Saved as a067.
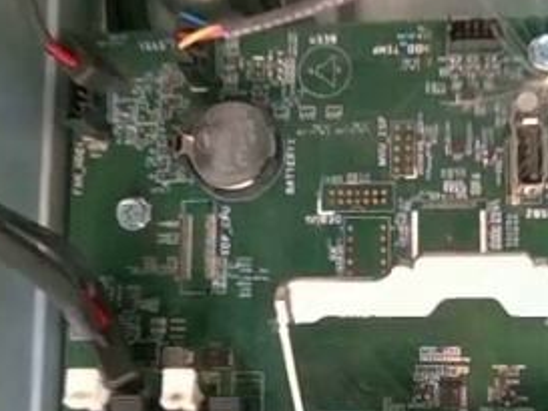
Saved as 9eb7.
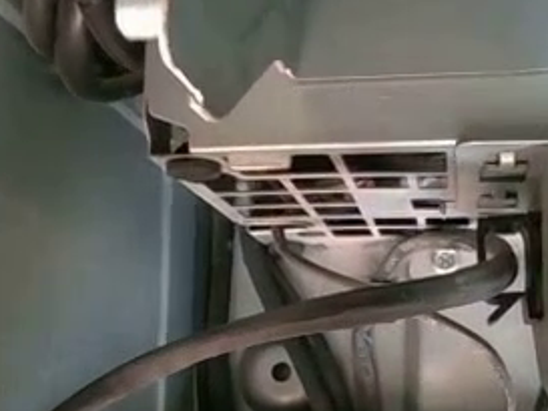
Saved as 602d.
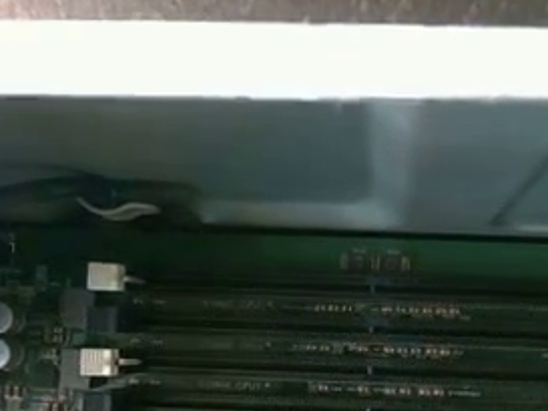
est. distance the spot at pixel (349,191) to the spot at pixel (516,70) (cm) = 10.6
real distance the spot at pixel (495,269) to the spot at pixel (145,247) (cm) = 8.9
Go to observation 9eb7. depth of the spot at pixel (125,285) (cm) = 19.8
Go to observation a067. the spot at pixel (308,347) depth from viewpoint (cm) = 17.6
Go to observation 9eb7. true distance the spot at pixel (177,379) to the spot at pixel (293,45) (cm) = 11.4
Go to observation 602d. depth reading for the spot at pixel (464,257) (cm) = 19.7
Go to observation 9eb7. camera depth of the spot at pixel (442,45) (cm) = 14.1
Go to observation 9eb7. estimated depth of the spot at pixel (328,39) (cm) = 14.6
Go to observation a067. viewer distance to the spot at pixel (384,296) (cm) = 17.4
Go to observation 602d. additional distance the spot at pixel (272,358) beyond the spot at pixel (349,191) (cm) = 3.8
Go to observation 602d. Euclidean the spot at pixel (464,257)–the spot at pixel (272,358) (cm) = 5.4
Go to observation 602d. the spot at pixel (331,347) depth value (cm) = 19.7
